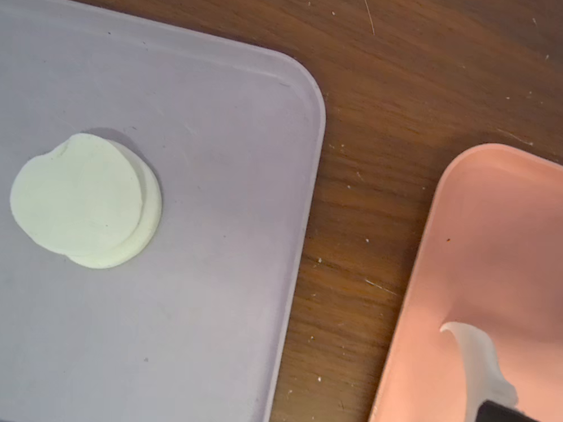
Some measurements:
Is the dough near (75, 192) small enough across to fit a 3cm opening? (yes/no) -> No
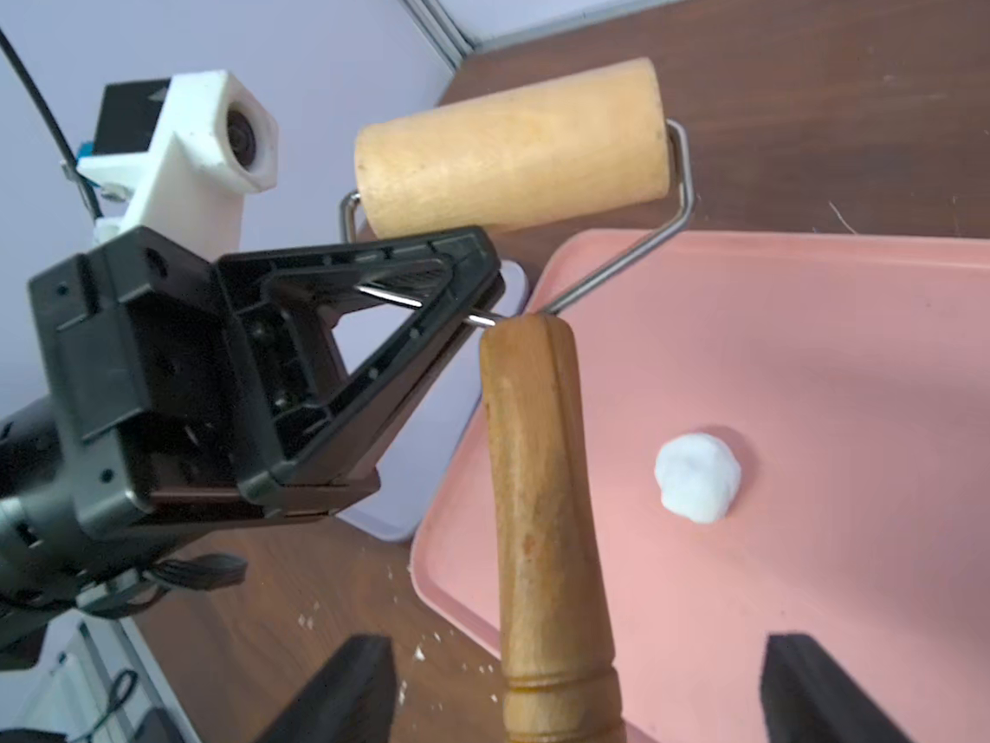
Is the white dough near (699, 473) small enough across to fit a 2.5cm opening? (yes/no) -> No
